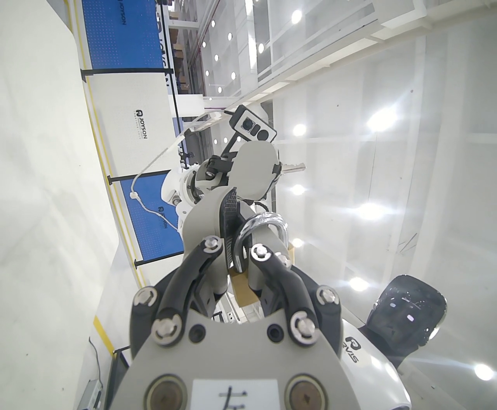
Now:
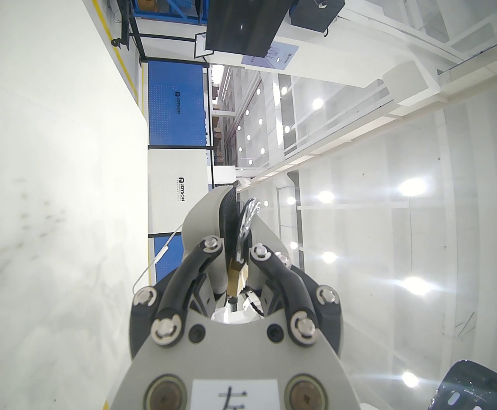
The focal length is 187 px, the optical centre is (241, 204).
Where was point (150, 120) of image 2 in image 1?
[88, 36]
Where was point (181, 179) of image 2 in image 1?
[139, 112]
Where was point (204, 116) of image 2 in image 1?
[158, 29]
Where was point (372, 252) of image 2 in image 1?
[336, 184]
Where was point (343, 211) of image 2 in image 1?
[314, 145]
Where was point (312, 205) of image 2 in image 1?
[285, 139]
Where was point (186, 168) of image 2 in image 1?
[143, 98]
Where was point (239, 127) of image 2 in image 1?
[204, 44]
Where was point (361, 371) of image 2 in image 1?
[319, 279]
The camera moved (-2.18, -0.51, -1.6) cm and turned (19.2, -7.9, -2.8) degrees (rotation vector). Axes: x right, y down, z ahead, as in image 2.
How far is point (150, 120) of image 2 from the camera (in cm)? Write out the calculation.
Match in image 1: (88, 36)
Lens distortion: too large to triangulate
Depth by eye ≈ 297.7 cm
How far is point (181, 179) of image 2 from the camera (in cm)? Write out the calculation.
Match in image 1: (139, 112)
Lens distortion: small
Without the rotation = (139, 112) rotated by (-19.2, 7.9, 2.8) degrees = (181, 181)
Parallax in y = 181 − 179 = 2 px, too small to triangulate
Depth by eye ≈ 304.0 cm
